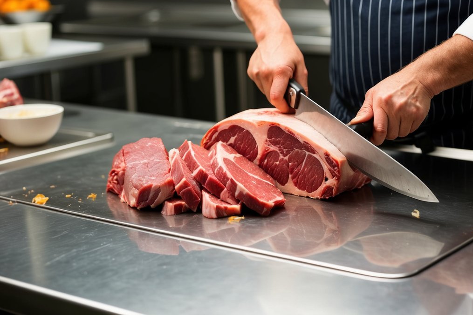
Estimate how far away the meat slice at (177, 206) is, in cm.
122.7
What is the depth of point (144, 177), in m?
1.267
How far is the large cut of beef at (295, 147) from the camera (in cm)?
135.2
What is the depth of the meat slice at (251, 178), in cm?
126.7
